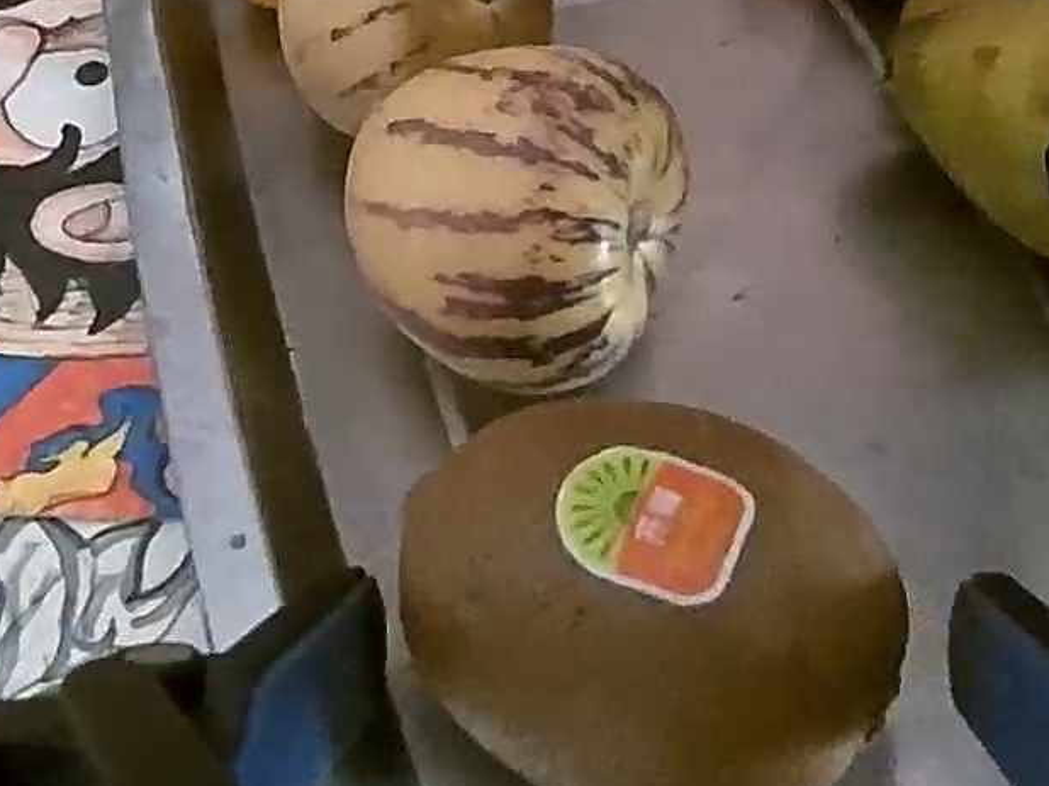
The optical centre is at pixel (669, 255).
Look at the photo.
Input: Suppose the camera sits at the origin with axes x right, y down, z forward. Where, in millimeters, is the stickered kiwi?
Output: -1, 33, 127
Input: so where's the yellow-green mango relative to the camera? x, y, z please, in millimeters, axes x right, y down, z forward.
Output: 57, -34, 210
